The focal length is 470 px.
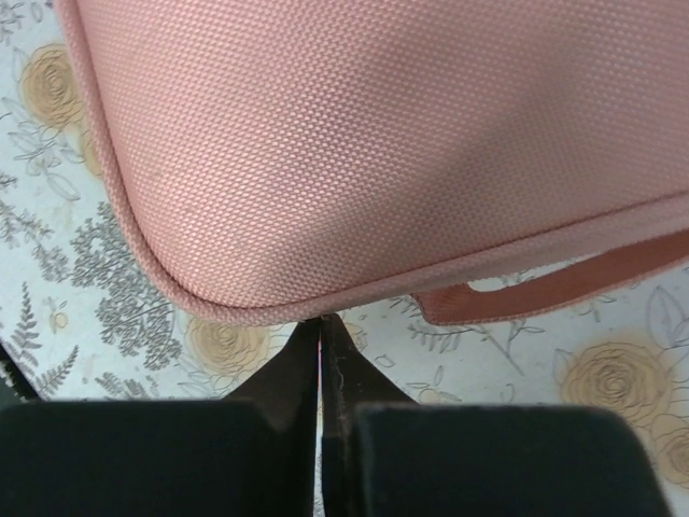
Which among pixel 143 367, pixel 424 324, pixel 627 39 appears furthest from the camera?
pixel 143 367

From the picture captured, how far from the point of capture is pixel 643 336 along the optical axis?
0.640 ft

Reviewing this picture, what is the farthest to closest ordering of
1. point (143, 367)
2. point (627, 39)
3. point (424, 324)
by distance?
point (143, 367) → point (424, 324) → point (627, 39)

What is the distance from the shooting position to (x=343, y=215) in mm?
106

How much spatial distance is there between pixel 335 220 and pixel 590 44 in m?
0.063

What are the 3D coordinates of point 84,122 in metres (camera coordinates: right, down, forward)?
(-0.126, -0.066, 0.219)

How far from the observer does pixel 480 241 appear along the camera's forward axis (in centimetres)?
10.6

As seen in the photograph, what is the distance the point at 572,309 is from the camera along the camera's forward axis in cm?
19.7

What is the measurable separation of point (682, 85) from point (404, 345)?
0.141 m

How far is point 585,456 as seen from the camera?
32mm

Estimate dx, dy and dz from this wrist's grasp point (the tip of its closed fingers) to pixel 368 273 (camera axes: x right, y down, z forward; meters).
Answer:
(0.013, -0.017, -0.040)

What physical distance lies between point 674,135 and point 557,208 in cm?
2.6

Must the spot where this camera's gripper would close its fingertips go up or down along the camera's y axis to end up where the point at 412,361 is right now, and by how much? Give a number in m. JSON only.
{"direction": "down", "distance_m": 0.026}

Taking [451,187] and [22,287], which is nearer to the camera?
[451,187]

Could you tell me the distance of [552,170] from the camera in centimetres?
10.1

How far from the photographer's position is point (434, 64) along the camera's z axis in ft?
0.324

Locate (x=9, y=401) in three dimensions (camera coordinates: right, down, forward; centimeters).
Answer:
(-18.1, 7.7, 24.0)

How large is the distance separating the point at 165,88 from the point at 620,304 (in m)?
0.188

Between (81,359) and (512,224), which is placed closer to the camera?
(512,224)

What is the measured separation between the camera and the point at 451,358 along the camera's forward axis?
0.207 m

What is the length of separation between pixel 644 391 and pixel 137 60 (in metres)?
0.220

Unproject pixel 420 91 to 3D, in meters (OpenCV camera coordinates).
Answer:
(0.016, -0.036, 0.100)

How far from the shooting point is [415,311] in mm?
207

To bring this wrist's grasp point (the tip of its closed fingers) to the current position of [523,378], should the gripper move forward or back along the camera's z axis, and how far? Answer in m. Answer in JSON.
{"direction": "forward", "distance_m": 0.054}

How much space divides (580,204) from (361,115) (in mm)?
52

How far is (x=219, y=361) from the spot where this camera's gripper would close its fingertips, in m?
0.095
